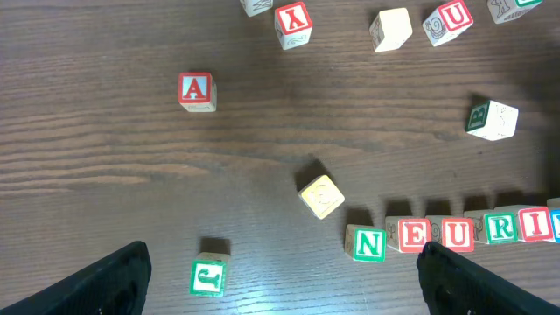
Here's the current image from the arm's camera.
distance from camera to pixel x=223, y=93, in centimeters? 29.9 cm
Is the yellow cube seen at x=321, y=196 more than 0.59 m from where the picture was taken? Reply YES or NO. NO
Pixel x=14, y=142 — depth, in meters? 0.283 m
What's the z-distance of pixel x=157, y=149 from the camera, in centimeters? 28.9 cm
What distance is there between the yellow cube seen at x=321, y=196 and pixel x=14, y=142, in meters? 0.311 m
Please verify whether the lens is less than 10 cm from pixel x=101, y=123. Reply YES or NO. NO
